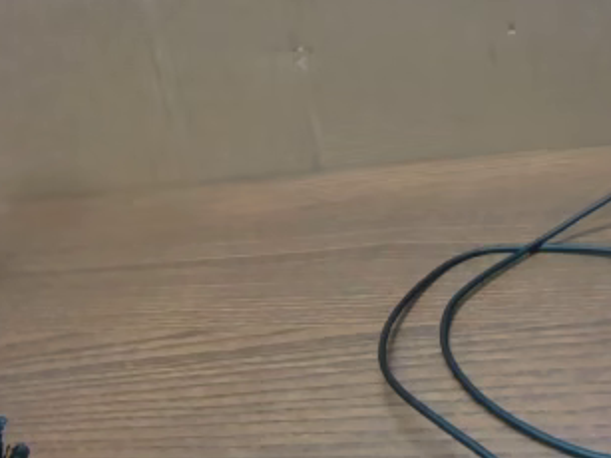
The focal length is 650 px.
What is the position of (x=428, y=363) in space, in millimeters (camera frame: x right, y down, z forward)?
(72, 78, 375)

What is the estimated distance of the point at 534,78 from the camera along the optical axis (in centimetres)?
56.7

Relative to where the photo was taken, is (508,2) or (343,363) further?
(508,2)

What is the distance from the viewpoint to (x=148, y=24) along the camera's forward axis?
625 millimetres

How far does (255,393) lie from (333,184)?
0.279 metres

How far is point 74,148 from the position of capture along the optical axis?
713 mm

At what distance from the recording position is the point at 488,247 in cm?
46.7

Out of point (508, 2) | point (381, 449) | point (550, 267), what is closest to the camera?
point (381, 449)

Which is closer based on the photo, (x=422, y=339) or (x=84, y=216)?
(x=422, y=339)

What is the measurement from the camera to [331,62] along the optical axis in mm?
602

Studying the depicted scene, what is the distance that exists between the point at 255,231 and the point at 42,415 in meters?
0.231

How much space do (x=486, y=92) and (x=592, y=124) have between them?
0.099 meters

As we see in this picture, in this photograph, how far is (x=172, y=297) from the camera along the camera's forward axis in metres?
0.495

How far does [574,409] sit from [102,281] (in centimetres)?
37.6

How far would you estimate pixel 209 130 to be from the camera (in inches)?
26.15

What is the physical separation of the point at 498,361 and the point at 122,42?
478mm

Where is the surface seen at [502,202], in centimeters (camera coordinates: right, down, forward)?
(16.1, -2.2, 52.4)

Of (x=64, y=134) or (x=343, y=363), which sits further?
(x=64, y=134)

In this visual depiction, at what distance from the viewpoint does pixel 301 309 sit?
0.447 meters

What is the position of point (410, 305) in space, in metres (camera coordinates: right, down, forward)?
(0.070, 0.050, 0.427)

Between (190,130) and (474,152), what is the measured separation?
0.944 feet

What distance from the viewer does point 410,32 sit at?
57.3cm

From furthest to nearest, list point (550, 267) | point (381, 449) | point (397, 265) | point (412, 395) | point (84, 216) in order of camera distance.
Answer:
point (84, 216)
point (397, 265)
point (550, 267)
point (412, 395)
point (381, 449)
